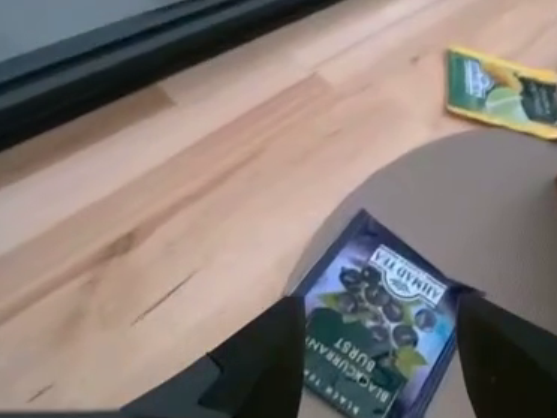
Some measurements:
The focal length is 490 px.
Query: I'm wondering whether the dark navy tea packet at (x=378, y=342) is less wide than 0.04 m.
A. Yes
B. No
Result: B
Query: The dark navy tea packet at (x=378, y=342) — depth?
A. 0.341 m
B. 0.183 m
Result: B
